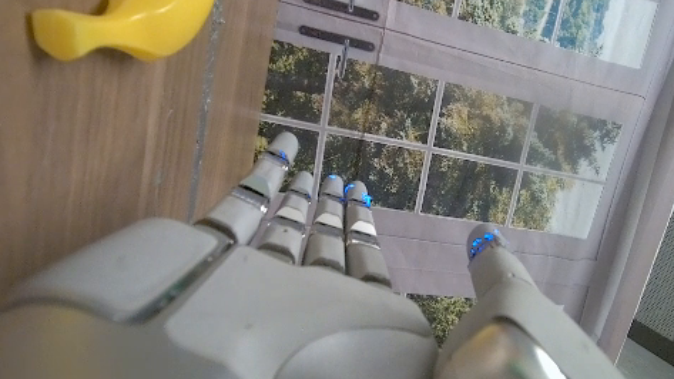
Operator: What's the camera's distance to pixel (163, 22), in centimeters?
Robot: Estimated at 15.7 centimeters.
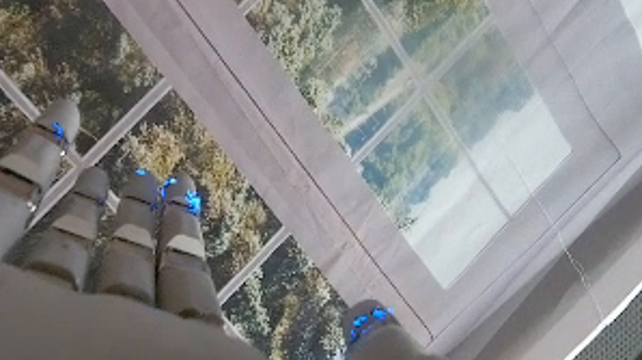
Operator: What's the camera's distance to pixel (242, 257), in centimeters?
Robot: Estimated at 51.2 centimeters.
